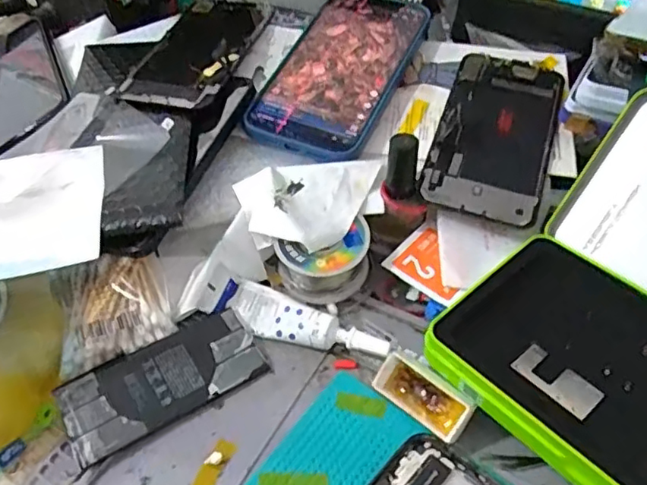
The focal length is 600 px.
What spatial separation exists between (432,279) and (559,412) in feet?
0.327

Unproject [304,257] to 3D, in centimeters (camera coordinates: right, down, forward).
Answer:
(-1.1, 0.8, 33.4)

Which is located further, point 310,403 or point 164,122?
point 164,122

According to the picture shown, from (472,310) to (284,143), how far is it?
159 millimetres

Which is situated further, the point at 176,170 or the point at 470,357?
the point at 176,170

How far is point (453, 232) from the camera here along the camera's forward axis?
0.360 meters

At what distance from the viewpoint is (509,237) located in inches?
14.12

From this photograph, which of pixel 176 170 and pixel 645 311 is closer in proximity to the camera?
pixel 645 311

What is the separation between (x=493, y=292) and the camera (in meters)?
0.317

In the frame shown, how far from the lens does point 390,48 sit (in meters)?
0.430

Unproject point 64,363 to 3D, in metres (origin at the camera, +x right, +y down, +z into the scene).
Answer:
(-0.132, 0.062, 0.310)

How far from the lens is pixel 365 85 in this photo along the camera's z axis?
1.335 ft

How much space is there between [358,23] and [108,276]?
0.844ft

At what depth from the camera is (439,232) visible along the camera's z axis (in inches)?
14.22

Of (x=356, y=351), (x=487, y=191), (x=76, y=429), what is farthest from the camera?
(x=487, y=191)

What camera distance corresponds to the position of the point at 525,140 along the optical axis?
0.386 metres

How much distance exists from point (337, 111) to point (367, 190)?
6.3 cm

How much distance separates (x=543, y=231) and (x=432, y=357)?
0.346 ft

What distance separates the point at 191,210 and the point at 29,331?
0.358ft

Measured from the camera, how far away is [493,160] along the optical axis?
1.226 ft

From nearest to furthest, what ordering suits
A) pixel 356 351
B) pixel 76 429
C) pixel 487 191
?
pixel 76 429 → pixel 356 351 → pixel 487 191

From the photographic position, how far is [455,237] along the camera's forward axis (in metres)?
0.359

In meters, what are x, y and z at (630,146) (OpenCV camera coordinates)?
(0.171, -0.053, 0.336)
